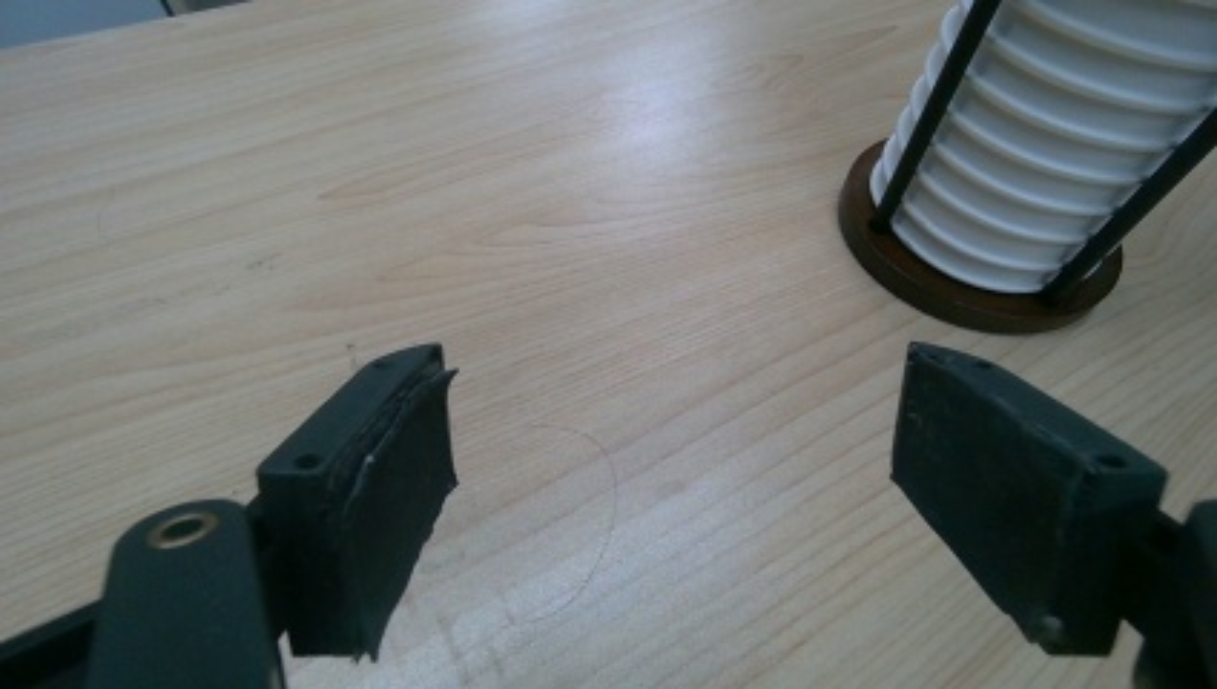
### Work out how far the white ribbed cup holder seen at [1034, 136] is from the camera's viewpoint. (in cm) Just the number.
18.0

